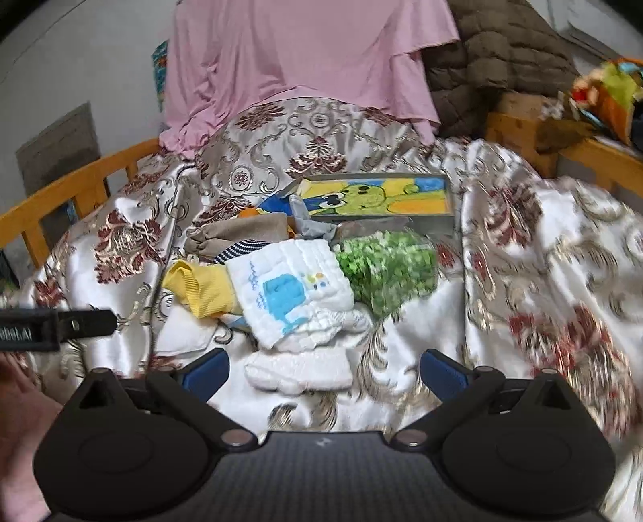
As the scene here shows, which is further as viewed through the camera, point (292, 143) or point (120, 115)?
point (120, 115)

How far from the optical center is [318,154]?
0.72 metres

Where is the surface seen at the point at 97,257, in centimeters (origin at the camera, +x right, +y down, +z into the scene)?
(-33.7, -3.3, 34.4)

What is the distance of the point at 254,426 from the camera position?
0.692ft

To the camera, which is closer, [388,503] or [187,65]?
[388,503]

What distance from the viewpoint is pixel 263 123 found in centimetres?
76.4

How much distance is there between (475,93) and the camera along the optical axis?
648 millimetres

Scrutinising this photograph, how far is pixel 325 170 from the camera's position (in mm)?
728

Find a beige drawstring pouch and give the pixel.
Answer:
(245, 235)

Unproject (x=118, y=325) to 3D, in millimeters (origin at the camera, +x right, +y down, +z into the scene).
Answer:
(-247, 55, 290)

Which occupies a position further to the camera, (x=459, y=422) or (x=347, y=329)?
(x=347, y=329)

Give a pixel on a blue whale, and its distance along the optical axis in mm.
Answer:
(291, 293), 288 mm

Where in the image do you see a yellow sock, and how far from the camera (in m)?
[205,290], 0.272 m

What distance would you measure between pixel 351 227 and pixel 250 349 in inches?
7.95

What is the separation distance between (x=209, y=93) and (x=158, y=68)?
352 mm

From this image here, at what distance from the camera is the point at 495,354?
22.4 cm

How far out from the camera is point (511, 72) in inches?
22.13

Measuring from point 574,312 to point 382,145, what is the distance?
2.074 feet

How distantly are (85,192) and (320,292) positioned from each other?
0.68 m

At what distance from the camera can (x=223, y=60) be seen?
931 millimetres

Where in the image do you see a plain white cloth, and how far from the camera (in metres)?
[301,371], 0.249 metres
